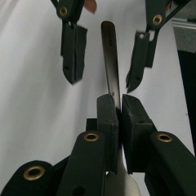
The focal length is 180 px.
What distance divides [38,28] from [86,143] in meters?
0.217

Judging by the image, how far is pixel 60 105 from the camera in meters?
0.184

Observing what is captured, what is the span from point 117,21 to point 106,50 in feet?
0.447

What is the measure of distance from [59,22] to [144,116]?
0.697 ft

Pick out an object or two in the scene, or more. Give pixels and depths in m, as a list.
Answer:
- slim metal handle (110, 57): 0.132 m

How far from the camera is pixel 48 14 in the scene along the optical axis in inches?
9.93

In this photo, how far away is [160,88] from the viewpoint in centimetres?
19.9

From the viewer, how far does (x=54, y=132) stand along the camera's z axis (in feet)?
0.558

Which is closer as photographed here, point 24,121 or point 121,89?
point 24,121

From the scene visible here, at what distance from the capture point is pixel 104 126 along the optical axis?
0.257ft

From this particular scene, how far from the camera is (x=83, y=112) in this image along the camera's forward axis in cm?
18.2

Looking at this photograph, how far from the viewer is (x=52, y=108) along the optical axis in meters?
0.182

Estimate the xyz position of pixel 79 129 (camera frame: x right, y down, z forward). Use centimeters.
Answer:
(-1.8, 3.1, 17.2)

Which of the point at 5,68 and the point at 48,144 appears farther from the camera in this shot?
the point at 5,68

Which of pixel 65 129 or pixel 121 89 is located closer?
pixel 65 129

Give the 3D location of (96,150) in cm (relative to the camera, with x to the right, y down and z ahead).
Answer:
(-0.1, 1.9, 6.4)

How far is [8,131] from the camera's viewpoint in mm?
169

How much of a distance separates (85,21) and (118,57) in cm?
7.8
